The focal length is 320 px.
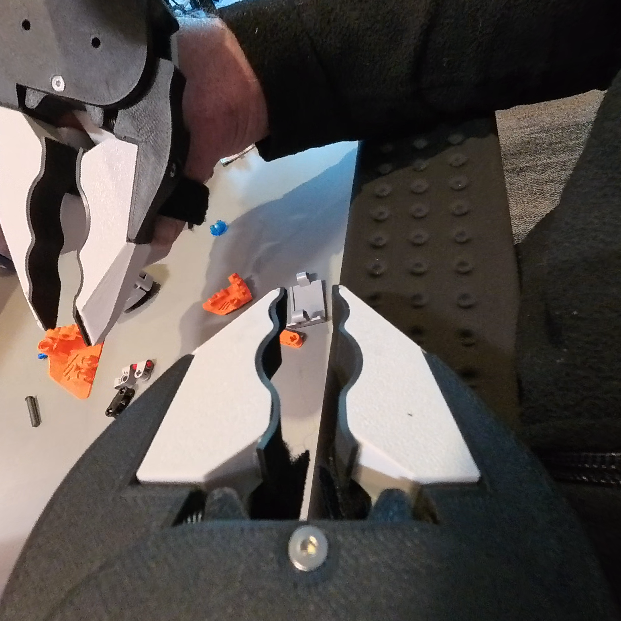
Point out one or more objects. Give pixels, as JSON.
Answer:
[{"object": "grey plate", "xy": [308, 307]}]

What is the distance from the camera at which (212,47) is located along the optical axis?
16.5 centimetres

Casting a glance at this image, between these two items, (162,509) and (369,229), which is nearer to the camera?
(162,509)

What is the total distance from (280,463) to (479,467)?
138mm

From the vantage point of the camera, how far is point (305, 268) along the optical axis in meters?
0.244

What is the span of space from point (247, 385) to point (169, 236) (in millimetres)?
116

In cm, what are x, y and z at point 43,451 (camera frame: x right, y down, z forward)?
(-20.2, 10.7, 24.1)

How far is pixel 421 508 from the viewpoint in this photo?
60 millimetres

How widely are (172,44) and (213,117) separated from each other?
0.104 ft

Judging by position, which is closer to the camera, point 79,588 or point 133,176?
point 79,588

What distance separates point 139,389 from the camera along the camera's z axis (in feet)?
0.790

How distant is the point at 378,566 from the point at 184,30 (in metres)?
0.217

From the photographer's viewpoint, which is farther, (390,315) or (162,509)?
(390,315)

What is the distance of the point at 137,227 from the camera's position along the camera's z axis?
14.2 centimetres

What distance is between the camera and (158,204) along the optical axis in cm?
14.4

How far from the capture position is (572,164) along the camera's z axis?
110.3cm

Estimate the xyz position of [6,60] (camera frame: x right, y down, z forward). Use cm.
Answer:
(-12.1, -10.0, 13.3)

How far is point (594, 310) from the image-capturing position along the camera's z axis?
93 millimetres
